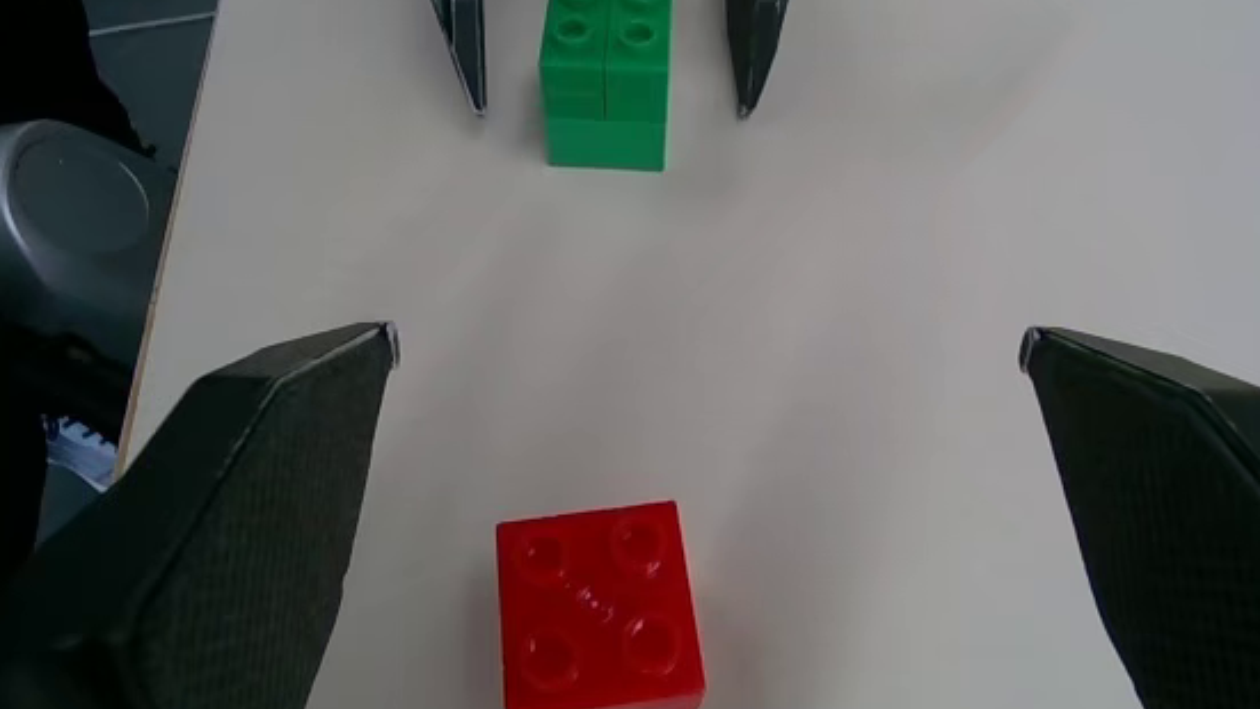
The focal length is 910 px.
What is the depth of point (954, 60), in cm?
25.2
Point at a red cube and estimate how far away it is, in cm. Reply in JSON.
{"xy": [600, 630], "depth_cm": 13.8}
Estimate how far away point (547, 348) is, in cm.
20.1
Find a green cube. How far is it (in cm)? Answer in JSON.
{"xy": [639, 28], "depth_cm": 20.2}
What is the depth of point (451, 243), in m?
0.22
